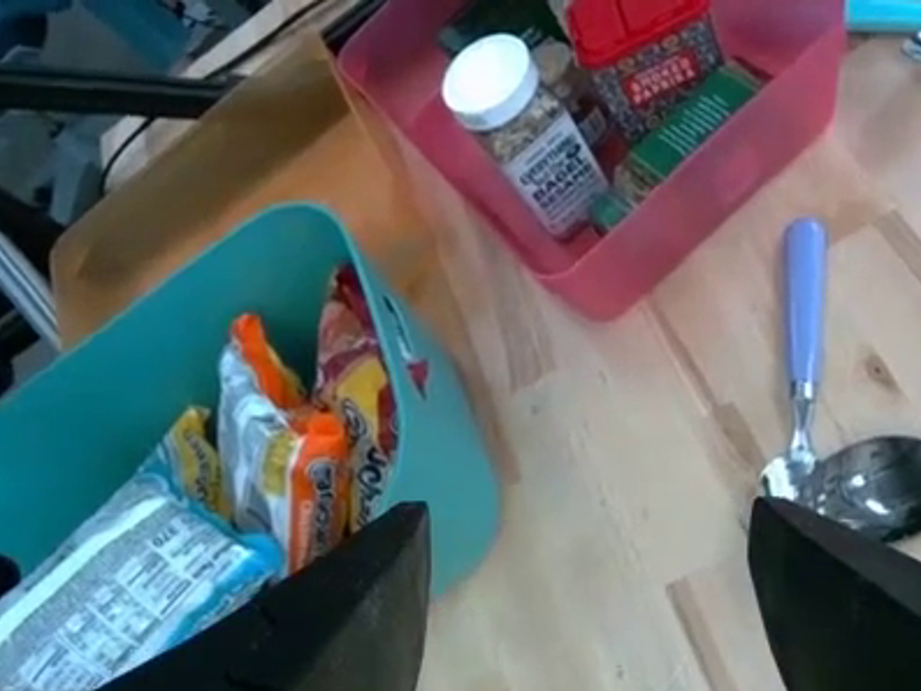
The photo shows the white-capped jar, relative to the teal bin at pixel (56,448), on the right.
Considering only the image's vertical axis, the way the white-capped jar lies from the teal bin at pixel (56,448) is up.
